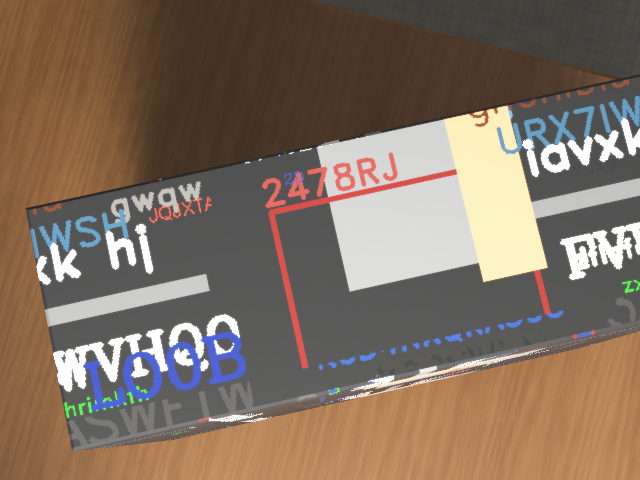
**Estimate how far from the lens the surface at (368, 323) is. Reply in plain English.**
The distance from the camera to the surface at (368, 323) is 29.7 cm.

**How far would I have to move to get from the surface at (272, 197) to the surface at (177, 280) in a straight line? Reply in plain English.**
The surface at (272, 197) and the surface at (177, 280) sit about 3.0 cm from each other.

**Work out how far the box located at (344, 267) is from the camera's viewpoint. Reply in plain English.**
The camera's distance to the box located at (344, 267) comes out to 29.9 cm.

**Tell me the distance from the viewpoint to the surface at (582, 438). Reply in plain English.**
From the lens, the surface at (582, 438) is about 50.0 cm away.

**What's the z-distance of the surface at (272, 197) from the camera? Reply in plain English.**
The camera is separated from the surface at (272, 197) by 30.2 cm.

